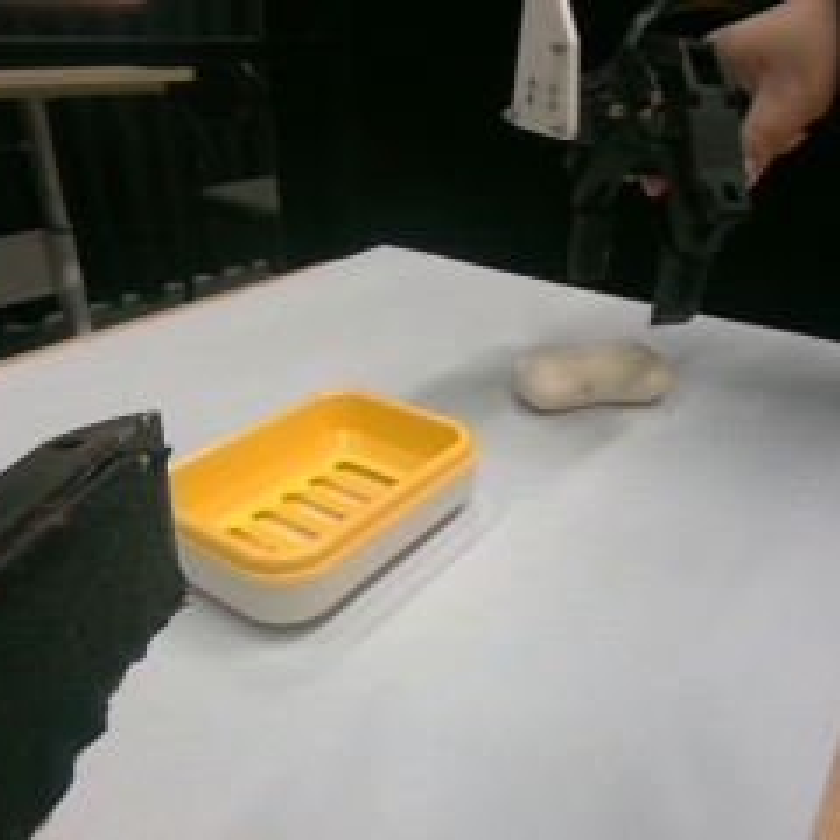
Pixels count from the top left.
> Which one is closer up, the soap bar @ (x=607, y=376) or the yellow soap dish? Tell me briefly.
That's the yellow soap dish.
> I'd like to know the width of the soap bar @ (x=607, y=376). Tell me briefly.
Around 0.033 meters across.
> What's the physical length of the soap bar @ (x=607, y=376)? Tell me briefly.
0.094 meters.
